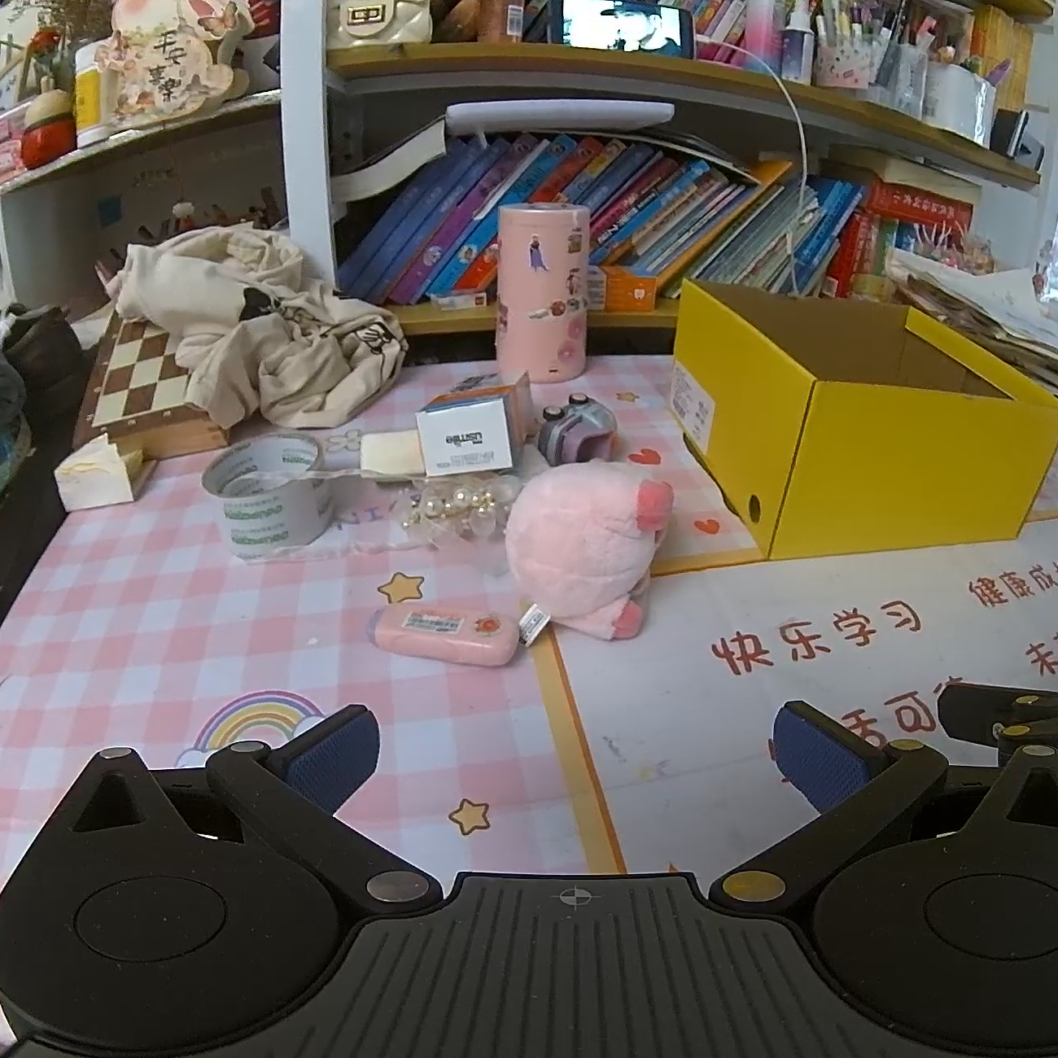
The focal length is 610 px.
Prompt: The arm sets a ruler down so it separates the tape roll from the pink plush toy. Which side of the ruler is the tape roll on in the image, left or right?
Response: left

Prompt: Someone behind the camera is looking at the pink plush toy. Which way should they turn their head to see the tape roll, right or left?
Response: left

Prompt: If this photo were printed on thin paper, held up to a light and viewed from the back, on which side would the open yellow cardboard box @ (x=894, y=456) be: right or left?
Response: left

